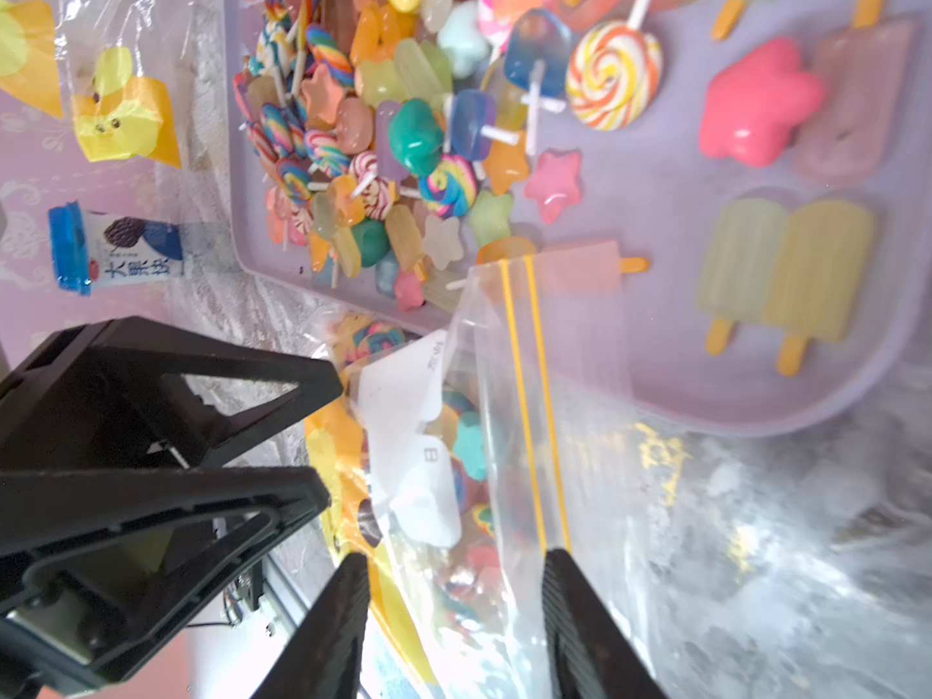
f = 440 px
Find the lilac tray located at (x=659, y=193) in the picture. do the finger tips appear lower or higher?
lower
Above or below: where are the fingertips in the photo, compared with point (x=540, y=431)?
below
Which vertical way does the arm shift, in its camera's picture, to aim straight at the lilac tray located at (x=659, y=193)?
up
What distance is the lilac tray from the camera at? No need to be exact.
~0.12 m
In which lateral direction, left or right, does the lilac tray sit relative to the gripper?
right
